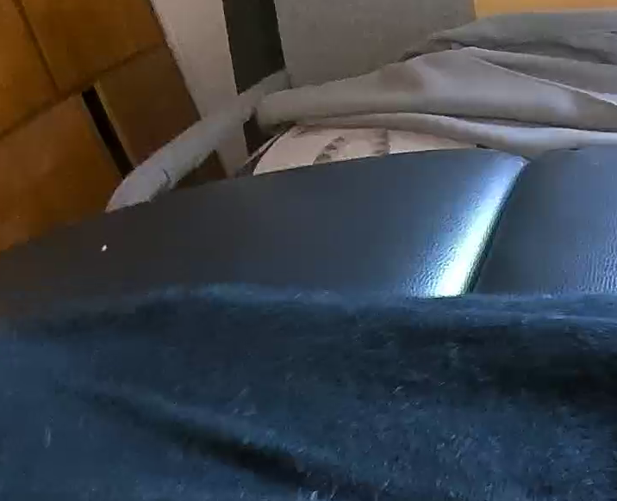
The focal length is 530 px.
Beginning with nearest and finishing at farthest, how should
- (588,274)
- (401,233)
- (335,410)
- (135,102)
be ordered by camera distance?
(335,410), (588,274), (401,233), (135,102)

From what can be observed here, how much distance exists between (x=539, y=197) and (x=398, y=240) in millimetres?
76

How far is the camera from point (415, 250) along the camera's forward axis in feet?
0.81

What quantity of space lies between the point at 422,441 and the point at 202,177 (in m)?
0.78

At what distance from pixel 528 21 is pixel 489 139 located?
0.23 metres

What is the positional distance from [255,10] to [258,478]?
1.05m

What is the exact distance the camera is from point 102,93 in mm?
1204

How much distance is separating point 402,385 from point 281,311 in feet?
0.19

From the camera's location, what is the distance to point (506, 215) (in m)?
0.25

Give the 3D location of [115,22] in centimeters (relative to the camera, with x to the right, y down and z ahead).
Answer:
(-52.0, -62.3, 124.4)

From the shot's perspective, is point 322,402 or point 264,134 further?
point 264,134

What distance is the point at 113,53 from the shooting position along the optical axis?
4.074 ft

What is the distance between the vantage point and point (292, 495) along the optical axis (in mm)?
117

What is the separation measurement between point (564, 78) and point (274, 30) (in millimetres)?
608

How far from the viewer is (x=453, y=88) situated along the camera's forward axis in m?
0.62

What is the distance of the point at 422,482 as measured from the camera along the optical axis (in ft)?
0.35

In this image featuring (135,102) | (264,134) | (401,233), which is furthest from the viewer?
(135,102)

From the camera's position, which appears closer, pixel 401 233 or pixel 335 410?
pixel 335 410

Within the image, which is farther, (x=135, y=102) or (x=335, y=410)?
(x=135, y=102)

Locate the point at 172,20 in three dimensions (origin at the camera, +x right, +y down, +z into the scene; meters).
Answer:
(-0.396, -0.662, 1.361)

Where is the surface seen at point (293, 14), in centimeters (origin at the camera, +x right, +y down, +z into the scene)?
(-4.6, -45.2, 93.3)

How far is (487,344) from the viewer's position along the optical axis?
0.14 metres

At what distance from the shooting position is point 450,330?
0.14 meters
